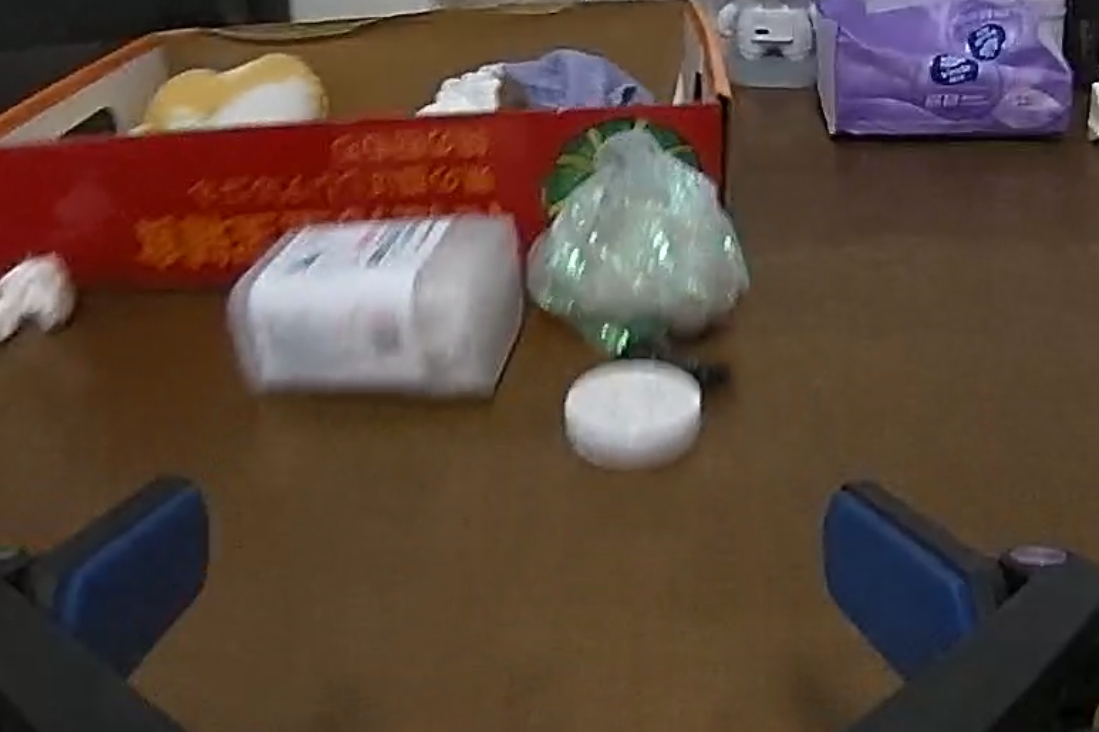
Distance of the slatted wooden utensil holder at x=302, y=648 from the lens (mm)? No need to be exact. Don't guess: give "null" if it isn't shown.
null
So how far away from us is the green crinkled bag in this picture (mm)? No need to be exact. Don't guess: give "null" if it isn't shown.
The green crinkled bag sits about 333 millimetres away.
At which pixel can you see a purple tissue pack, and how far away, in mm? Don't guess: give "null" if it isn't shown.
x=939, y=60, 513 millimetres
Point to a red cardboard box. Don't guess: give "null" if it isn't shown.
x=121, y=188
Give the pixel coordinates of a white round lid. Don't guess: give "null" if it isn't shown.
x=633, y=415
